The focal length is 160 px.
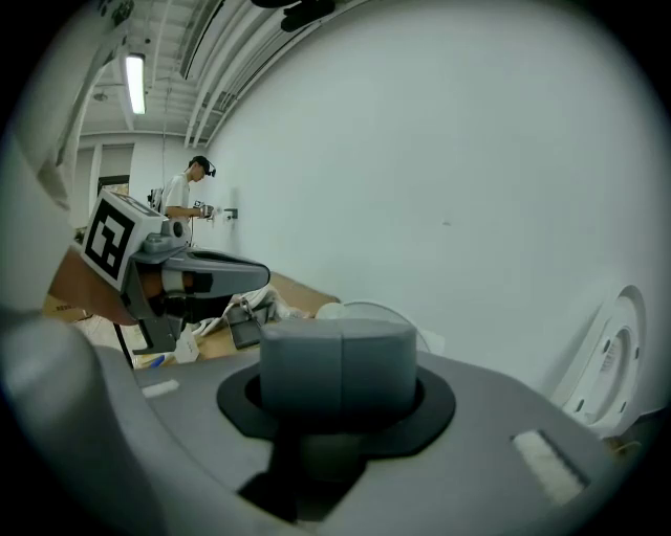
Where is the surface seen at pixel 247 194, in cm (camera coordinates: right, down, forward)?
(-76.0, -59.2, 116.8)

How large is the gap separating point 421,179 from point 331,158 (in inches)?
16.22

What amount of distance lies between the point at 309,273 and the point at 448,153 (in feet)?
2.568

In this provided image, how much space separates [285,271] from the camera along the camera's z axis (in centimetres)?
96.4

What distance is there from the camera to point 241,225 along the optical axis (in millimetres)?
1290

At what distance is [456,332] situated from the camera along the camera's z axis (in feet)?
1.432

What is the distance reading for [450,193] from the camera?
0.399 meters

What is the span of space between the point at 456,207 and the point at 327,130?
663 mm

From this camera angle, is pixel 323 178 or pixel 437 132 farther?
pixel 323 178

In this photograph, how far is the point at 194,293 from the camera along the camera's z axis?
0.115 meters

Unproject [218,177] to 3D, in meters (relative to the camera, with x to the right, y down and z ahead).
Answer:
(-1.597, -1.162, 1.663)

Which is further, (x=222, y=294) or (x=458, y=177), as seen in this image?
(x=458, y=177)

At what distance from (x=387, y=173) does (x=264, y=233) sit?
0.902 meters

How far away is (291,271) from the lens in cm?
92.5

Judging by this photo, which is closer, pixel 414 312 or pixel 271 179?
pixel 414 312

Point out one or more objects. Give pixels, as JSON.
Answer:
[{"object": "ceiling strip light", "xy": [135, 84]}]

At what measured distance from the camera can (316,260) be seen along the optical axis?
2.582ft

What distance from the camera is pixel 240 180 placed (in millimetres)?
1246
